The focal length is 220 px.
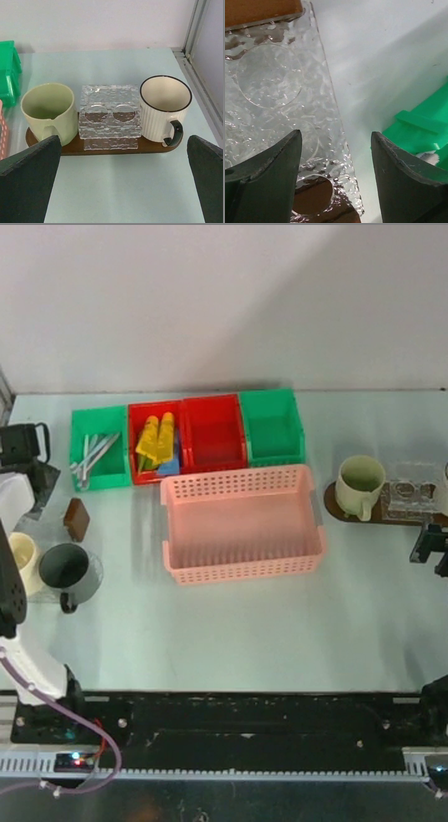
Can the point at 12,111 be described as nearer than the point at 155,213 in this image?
No

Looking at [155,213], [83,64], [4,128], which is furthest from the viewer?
[83,64]

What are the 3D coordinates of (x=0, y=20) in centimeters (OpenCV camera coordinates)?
(-30.2, -24.8, 60.4)

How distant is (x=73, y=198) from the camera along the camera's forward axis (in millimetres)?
363

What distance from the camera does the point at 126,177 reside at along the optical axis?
0.39 metres

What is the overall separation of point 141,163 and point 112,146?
67 mm

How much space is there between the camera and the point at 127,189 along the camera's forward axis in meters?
0.37

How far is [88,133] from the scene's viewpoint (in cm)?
34.4

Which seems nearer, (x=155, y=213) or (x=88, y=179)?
(x=155, y=213)

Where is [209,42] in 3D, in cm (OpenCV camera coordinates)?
(27.2, -19.0, 58.1)

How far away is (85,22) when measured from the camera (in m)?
0.63

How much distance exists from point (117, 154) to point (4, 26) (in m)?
0.49

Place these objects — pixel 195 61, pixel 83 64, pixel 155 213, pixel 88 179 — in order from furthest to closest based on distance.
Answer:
1. pixel 195 61
2. pixel 83 64
3. pixel 88 179
4. pixel 155 213

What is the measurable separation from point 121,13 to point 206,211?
60.5cm

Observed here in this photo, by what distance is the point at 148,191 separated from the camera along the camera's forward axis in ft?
1.21

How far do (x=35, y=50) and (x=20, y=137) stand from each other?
1.117 feet

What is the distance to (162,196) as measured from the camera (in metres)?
0.36

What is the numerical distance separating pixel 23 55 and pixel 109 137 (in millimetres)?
442

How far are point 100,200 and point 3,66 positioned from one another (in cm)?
44.6

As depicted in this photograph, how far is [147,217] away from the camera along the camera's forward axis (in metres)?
0.34

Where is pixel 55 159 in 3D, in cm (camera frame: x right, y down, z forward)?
(-3.6, 3.1, 13.9)

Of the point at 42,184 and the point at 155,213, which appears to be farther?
the point at 155,213

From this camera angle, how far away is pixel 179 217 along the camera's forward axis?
1.117ft
